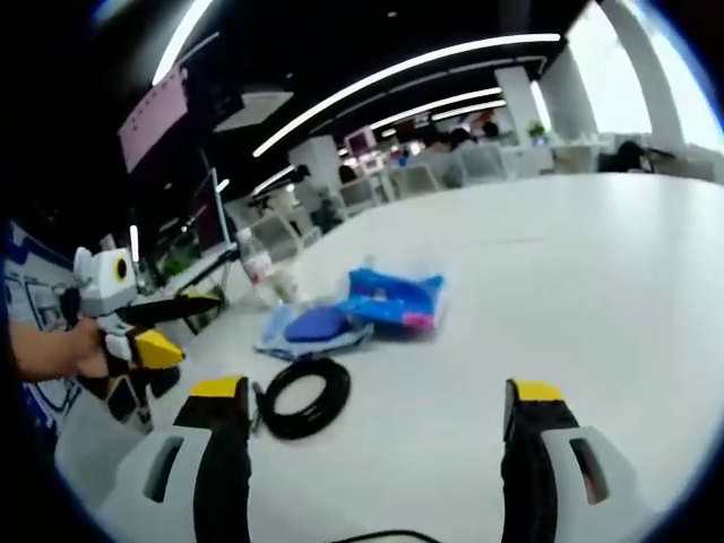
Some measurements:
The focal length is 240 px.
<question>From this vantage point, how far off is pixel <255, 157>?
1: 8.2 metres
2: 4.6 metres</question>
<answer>2: 4.6 metres</answer>
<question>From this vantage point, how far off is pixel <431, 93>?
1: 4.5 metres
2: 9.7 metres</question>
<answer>1: 4.5 metres</answer>
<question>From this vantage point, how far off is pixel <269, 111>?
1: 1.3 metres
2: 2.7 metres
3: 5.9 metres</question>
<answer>2: 2.7 metres</answer>
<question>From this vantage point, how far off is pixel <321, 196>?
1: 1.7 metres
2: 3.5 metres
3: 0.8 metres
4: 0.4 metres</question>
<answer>2: 3.5 metres</answer>
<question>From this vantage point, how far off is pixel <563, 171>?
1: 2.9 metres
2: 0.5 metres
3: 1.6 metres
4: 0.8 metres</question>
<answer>1: 2.9 metres</answer>
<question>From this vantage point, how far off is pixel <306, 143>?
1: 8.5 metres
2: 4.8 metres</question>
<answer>2: 4.8 metres</answer>
